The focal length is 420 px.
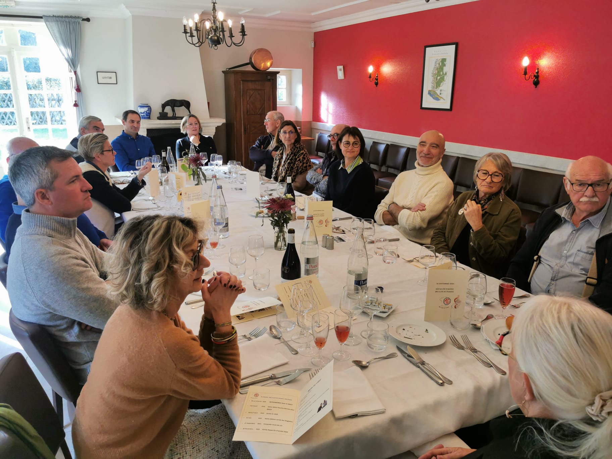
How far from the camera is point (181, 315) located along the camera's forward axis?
166 cm

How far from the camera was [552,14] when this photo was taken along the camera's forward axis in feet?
14.1

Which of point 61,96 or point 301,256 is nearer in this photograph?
point 301,256

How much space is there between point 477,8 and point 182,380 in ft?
18.3

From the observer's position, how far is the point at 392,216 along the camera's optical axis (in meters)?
3.20

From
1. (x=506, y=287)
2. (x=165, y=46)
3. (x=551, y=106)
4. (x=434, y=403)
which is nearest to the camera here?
(x=434, y=403)

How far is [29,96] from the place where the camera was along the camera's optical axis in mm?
7070

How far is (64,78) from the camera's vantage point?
7.21 meters

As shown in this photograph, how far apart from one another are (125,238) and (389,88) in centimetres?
622

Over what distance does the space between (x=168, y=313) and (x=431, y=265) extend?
1.34 meters

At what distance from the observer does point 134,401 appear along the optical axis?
1.12m

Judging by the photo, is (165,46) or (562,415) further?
(165,46)

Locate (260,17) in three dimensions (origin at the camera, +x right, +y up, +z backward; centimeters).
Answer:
(-82, 383, -752)

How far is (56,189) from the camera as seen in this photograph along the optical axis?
5.50 feet

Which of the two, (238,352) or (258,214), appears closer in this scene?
(238,352)

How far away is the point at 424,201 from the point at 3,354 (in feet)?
10.1

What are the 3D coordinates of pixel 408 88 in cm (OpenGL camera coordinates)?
(155, 213, -631)

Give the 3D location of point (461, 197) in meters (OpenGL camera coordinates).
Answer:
(1.01, 0.21, -2.71)

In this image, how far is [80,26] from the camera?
671 cm

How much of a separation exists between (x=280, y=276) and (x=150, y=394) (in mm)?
920

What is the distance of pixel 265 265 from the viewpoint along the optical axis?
2.10 metres

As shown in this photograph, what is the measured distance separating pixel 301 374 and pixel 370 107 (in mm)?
6495

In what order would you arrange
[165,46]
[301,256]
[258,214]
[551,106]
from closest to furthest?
1. [301,256]
2. [258,214]
3. [551,106]
4. [165,46]
